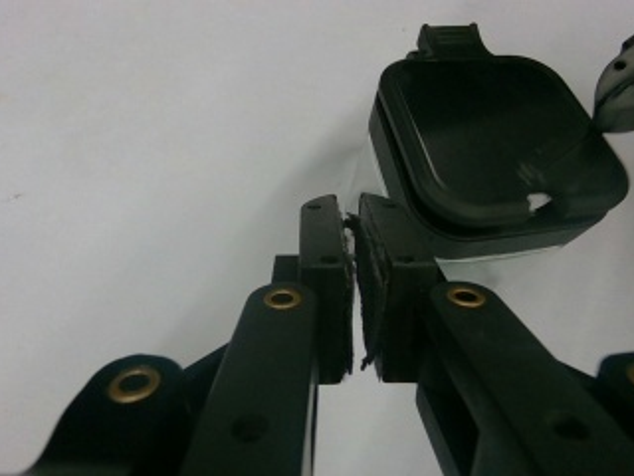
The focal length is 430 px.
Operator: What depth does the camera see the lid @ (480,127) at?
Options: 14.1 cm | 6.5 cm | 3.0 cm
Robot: 14.1 cm
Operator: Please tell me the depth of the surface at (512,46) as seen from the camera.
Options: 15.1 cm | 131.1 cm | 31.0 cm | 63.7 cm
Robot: 31.0 cm
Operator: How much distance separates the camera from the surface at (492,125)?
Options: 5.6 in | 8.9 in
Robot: 5.6 in
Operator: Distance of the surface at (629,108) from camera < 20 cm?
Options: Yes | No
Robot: Yes
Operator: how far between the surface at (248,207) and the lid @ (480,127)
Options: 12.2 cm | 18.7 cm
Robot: 12.2 cm
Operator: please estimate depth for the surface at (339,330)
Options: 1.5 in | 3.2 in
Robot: 3.2 in
